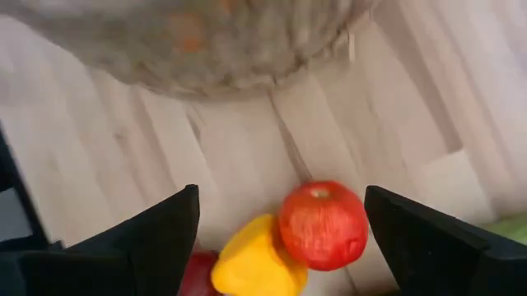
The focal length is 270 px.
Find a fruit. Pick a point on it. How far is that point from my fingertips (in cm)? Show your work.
Where the fingertips would meet: at (287, 195), depth ≈ 10.9 cm
Fruit: at (323, 213), depth ≈ 20.2 cm
Ahead = object depth - fingertip depth = 20.2 - 10.9 = 9.3 cm
Right of the fingertips ≈ 3.6 cm
Down from the fingertips ≈ 2.9 cm
Distance = √(ahead² + right² + down²) = √(9.3² + 3.6² + 2.9²) = 10.4 cm
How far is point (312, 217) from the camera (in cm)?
20.2
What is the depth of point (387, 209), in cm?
9.2
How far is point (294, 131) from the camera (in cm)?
26.8
